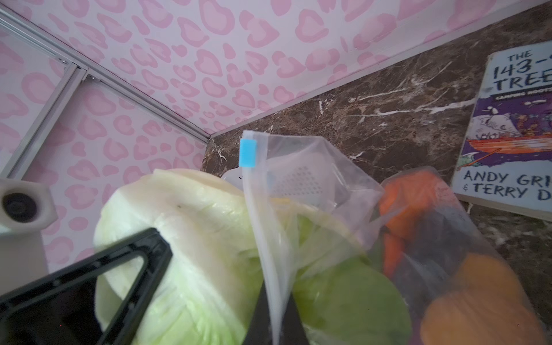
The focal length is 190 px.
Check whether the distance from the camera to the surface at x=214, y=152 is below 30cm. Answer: No.
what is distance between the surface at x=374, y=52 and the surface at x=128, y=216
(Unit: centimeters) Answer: 48.5
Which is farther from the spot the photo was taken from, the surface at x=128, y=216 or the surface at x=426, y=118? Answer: surface at x=426, y=118
